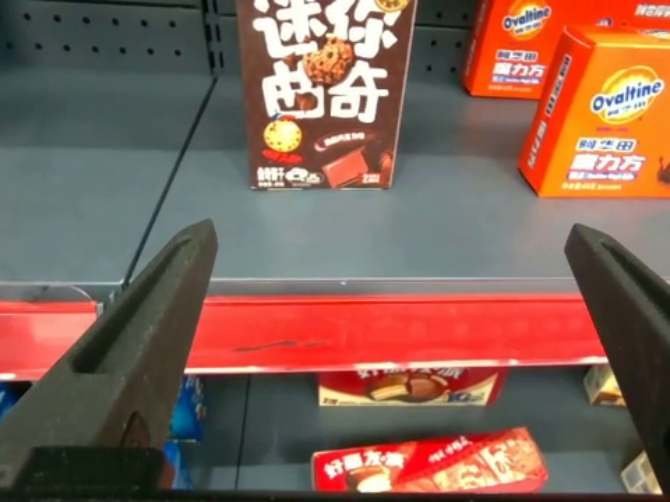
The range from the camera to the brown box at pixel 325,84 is 0.270 m.
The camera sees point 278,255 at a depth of 0.252 m.
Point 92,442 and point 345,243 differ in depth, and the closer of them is point 92,442.
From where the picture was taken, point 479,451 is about 0.491 m away.
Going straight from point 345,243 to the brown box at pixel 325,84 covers 0.096 m.
